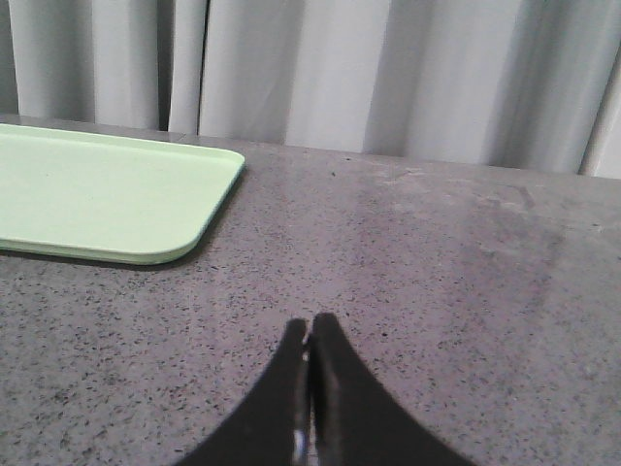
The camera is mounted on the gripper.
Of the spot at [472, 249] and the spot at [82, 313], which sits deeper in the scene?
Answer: the spot at [472, 249]
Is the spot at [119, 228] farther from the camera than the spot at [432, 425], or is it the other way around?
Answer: the spot at [119, 228]
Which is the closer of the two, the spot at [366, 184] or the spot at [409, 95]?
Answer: the spot at [366, 184]
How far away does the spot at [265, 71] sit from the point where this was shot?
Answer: about 24.9 inches
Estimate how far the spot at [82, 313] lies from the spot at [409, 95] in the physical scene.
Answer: about 19.7 inches
